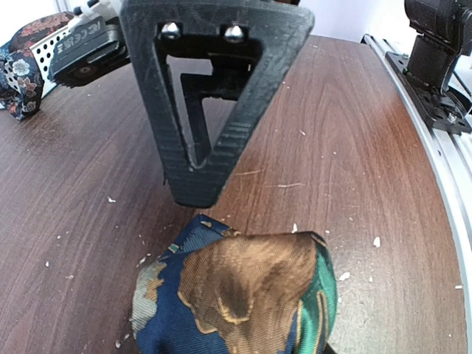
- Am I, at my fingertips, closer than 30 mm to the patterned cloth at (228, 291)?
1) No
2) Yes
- 1
